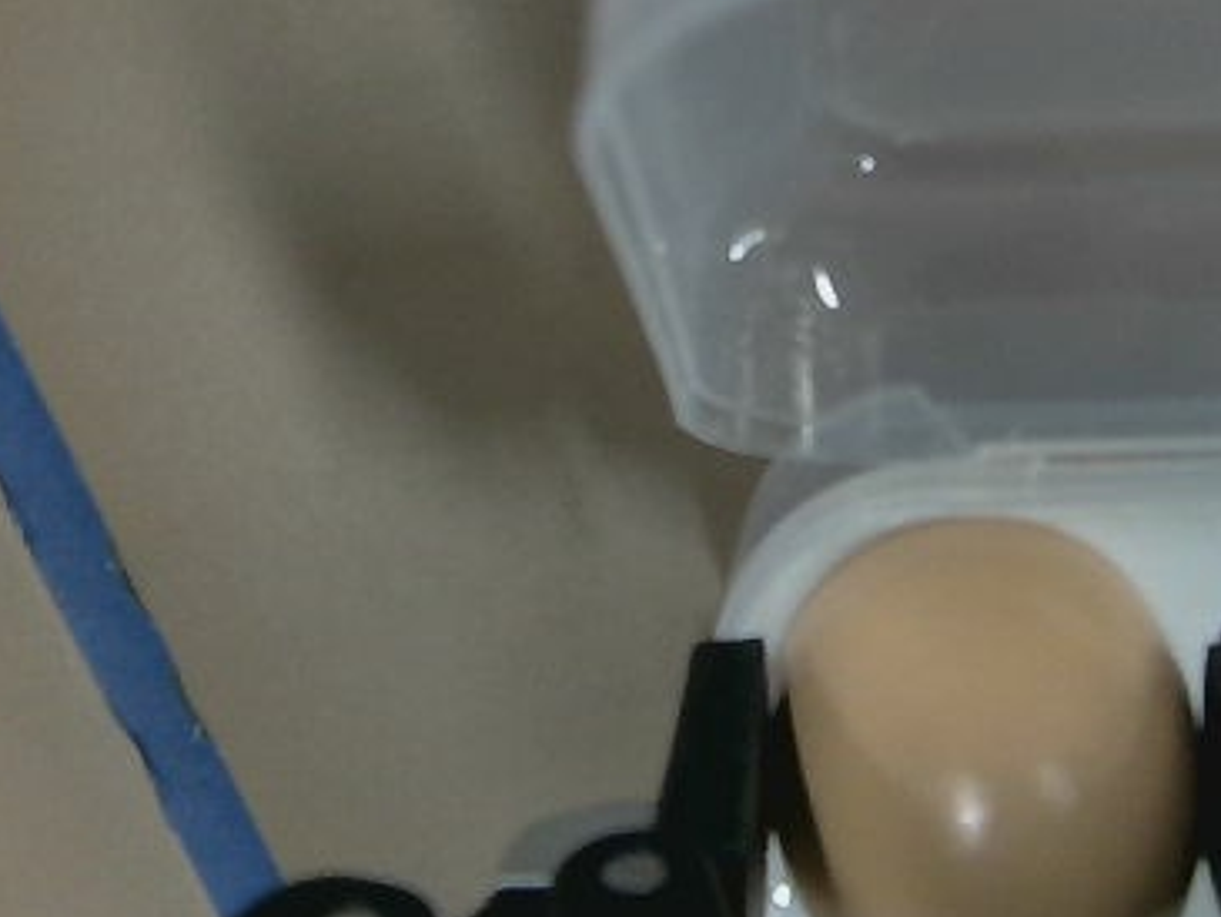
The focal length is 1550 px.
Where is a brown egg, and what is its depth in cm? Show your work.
Position in the image: (991, 828)
Opposite edges: (801, 778), (1192, 778)
Size in pixels = 1192 - 801 = 391 px
True size ≈ 3.5 cm
Depth = focal length * true size / size in pixels = 1550 * 3.5 / 391 = 13.9 cm
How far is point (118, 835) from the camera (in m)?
0.200
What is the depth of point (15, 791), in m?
0.199
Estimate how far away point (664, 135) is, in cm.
18.3
